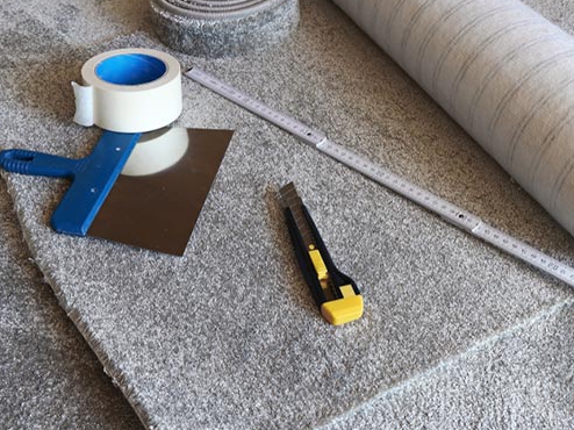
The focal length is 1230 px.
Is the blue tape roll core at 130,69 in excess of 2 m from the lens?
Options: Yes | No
No
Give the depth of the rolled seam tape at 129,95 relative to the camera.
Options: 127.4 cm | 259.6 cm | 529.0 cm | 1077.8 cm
127.4 cm
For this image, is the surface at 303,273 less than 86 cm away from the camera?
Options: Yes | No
No
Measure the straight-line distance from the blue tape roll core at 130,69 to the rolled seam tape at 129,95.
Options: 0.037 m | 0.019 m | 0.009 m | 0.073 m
0.073 m
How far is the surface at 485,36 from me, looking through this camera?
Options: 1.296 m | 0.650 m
1.296 m
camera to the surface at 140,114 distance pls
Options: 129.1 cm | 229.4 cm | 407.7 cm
129.1 cm
